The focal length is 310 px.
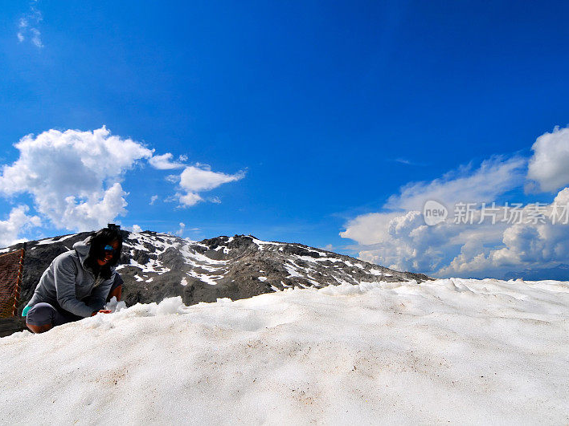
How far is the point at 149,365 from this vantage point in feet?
9.15

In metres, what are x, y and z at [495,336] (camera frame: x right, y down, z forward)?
(2.41, 1.42, 3.54)

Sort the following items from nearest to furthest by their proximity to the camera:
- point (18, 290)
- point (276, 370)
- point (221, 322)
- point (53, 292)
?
1. point (276, 370)
2. point (221, 322)
3. point (53, 292)
4. point (18, 290)

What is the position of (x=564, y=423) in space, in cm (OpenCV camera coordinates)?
(184, 138, 203)

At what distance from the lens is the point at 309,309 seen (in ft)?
14.5

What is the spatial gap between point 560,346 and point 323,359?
245cm

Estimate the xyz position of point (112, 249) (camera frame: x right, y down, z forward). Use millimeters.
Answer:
(-3043, 657, 5393)

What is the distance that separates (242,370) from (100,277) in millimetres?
4149

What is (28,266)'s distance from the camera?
78.7 m

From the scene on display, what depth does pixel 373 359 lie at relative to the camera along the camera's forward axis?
9.51 feet

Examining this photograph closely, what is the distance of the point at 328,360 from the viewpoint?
115 inches

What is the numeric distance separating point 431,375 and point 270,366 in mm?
1411

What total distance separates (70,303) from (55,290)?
502mm

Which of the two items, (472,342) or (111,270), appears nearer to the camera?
(472,342)

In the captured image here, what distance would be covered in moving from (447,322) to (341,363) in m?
1.98

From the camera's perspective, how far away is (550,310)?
198 inches

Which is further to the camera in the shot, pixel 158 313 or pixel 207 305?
pixel 207 305

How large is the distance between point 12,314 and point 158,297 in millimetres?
72648

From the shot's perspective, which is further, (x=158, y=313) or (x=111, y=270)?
(x=111, y=270)

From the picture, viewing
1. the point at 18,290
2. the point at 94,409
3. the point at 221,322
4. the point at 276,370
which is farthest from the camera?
the point at 18,290

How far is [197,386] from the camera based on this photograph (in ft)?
8.36

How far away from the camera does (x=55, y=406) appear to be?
7.71ft

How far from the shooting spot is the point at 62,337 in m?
3.49
